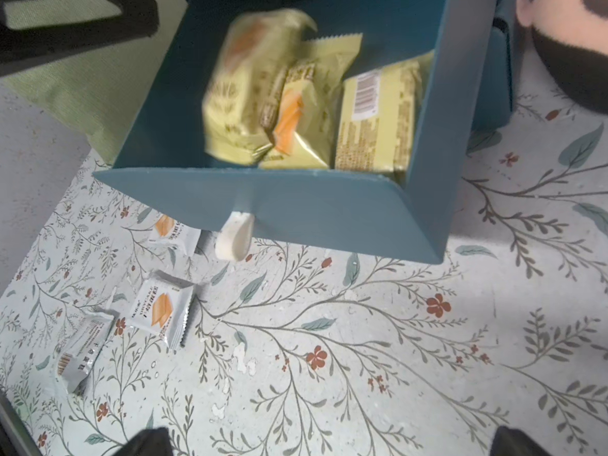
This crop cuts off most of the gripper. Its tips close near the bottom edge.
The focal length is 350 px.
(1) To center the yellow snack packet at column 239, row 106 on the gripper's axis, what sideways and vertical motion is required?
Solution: 49 mm left / 71 mm up
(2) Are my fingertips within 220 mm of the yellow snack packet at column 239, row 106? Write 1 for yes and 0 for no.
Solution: 1
